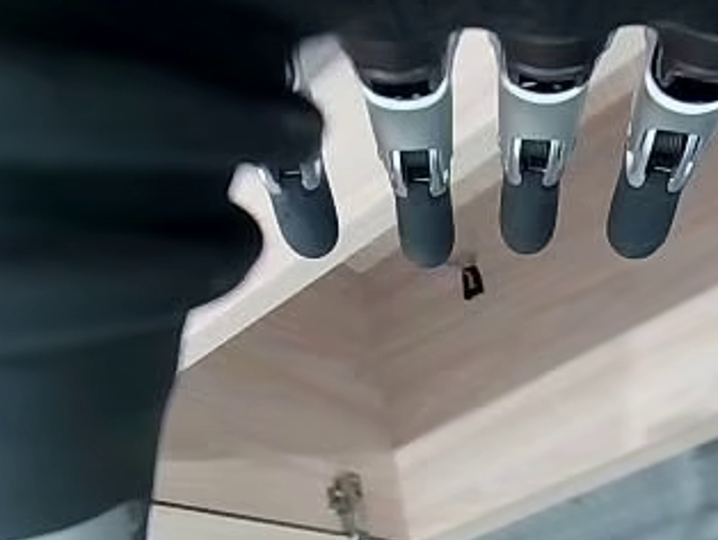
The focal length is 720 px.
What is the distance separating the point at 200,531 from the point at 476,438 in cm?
30.7

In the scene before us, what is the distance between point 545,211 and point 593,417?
1.674ft

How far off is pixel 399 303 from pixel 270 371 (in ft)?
0.814

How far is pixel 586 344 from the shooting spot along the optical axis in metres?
0.670

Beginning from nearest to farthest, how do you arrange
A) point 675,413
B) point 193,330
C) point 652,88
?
1. point 652,88
2. point 193,330
3. point 675,413

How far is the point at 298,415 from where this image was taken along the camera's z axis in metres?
0.625

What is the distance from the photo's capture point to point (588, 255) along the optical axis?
704 millimetres

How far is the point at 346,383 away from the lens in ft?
2.279

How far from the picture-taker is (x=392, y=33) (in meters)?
0.089

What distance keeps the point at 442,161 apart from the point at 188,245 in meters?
0.101

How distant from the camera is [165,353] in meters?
0.068

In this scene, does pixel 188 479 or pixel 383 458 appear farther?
pixel 383 458

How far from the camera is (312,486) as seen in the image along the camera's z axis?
0.610m

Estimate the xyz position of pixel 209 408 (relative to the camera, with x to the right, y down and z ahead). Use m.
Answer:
(-0.115, 0.106, 0.545)

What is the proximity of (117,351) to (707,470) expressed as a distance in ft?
2.206

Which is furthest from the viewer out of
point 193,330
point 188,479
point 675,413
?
point 675,413

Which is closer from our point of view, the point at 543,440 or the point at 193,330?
the point at 193,330

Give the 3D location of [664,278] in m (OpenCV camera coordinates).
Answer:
(0.274, 0.008, 0.647)

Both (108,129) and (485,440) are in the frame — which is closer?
(108,129)

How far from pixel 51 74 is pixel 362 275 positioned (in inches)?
28.60

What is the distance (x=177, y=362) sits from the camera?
7.1 centimetres

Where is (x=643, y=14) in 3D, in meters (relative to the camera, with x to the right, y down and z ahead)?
(0.031, -0.027, 0.084)

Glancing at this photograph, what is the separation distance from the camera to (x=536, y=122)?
14.6 cm
